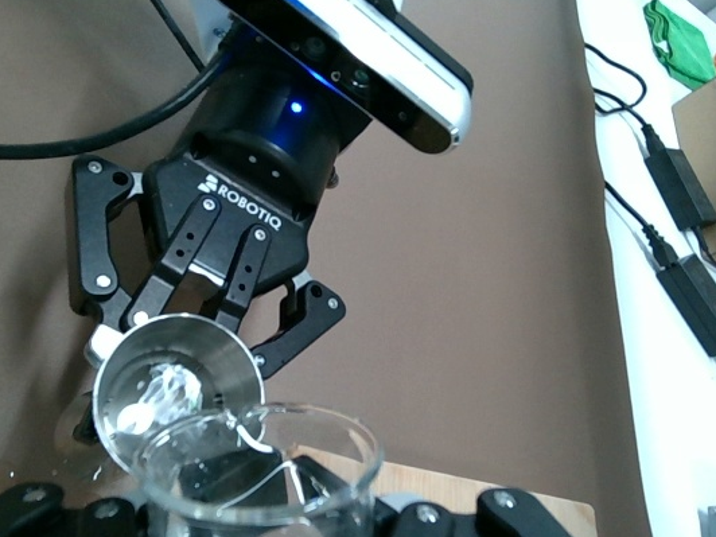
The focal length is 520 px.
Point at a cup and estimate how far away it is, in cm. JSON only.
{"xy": [259, 491], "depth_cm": 12.6}
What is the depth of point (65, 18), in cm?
34.3
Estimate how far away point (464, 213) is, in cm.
45.4
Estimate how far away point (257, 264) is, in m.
0.214
